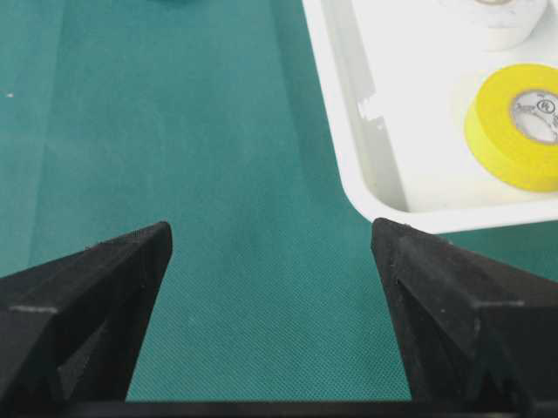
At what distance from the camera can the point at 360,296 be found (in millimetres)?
279

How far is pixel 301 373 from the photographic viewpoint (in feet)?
0.857

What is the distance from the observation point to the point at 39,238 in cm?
28.8

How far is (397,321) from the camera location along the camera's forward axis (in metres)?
0.135

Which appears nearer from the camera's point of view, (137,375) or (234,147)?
(137,375)

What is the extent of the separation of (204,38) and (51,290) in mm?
284

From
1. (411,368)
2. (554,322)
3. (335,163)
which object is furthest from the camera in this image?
(335,163)

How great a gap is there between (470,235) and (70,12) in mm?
279

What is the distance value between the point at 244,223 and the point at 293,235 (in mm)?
26

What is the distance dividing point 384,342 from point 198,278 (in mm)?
95

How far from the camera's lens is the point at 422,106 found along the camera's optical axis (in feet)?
1.088

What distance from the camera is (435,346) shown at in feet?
0.403

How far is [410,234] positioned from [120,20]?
0.949ft

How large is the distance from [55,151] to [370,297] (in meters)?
0.187

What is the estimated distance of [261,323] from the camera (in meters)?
0.271

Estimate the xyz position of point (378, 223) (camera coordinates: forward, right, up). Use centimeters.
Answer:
(14.8, 2.7, -0.1)

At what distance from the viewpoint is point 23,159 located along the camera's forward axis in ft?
1.015

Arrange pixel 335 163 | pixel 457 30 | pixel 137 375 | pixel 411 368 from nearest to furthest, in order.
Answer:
pixel 411 368 → pixel 137 375 → pixel 335 163 → pixel 457 30

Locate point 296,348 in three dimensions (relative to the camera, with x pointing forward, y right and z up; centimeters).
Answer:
(26.6, 1.0, -6.2)

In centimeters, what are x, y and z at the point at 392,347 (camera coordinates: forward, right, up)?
(26.8, 5.5, -6.1)

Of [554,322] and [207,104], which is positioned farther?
[207,104]

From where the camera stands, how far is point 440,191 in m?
0.306

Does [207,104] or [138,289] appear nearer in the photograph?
[138,289]
